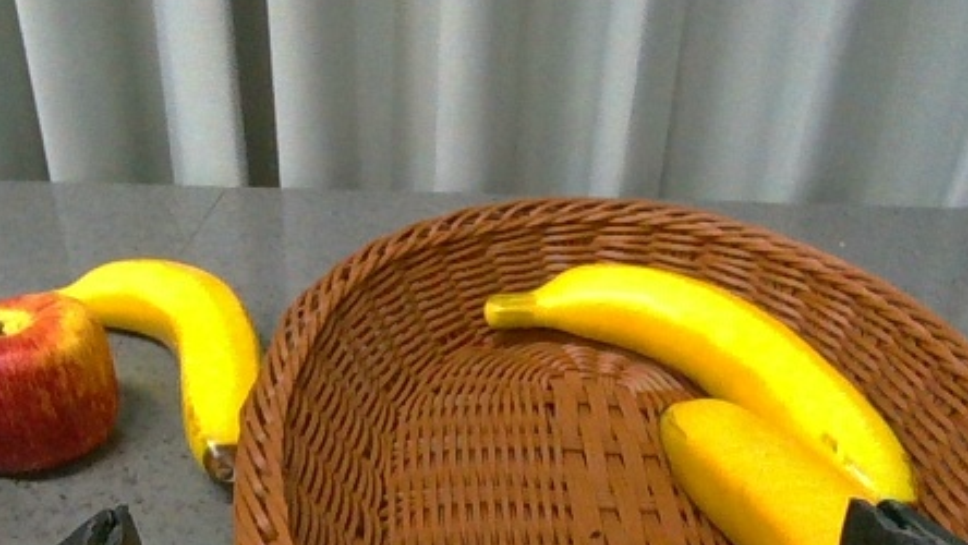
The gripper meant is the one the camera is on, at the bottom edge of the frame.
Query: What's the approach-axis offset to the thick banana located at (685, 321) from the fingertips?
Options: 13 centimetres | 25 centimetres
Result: 25 centimetres
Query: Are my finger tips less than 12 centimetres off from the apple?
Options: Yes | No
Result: No
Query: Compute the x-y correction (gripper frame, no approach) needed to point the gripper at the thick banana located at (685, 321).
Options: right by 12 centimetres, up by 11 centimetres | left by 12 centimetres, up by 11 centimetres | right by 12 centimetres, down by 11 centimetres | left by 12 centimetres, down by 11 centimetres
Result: right by 12 centimetres, down by 11 centimetres
